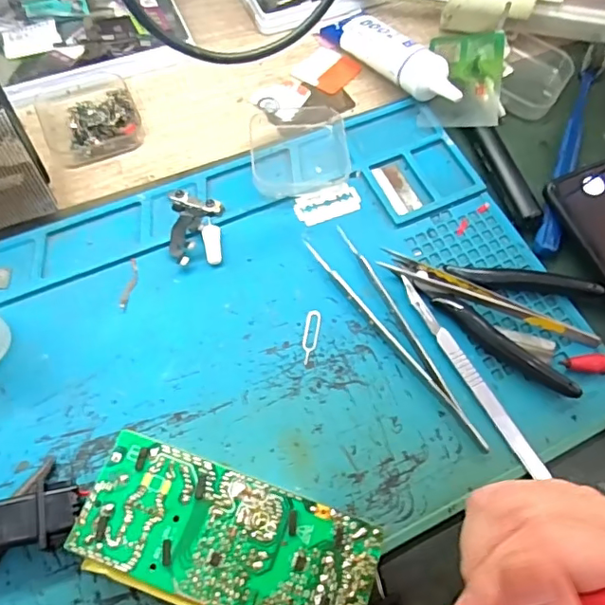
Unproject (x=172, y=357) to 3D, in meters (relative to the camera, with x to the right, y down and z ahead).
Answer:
(-0.072, 0.030, 0.299)

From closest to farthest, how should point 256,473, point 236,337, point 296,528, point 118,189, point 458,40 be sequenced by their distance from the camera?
point 296,528 → point 256,473 → point 236,337 → point 118,189 → point 458,40

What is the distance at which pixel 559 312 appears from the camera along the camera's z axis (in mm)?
324

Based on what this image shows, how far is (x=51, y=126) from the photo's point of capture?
0.37 m

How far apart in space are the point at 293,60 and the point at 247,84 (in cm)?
4.4

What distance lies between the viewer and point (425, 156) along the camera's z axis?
368 millimetres

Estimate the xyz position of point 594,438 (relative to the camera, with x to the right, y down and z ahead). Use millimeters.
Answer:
(157, 73, 291)

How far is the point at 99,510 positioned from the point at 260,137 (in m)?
0.25

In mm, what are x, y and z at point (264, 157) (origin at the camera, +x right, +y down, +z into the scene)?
(-25, -95, 356)

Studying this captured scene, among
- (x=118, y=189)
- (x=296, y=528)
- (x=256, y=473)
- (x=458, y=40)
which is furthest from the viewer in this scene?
(x=458, y=40)

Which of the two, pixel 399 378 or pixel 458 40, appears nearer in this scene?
pixel 399 378

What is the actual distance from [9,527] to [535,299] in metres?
0.30

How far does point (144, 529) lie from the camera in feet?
0.80

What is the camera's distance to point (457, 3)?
0.39 metres

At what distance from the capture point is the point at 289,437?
286mm

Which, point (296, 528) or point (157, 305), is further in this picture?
point (157, 305)

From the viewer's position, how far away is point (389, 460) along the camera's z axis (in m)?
0.28

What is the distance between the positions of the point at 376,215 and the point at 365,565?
0.20 m

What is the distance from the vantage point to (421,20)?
431 millimetres

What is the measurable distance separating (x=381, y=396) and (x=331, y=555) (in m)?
0.09

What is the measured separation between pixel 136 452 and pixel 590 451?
0.23 m

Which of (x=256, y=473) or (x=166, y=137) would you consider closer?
(x=256, y=473)

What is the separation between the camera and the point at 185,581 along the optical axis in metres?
0.23
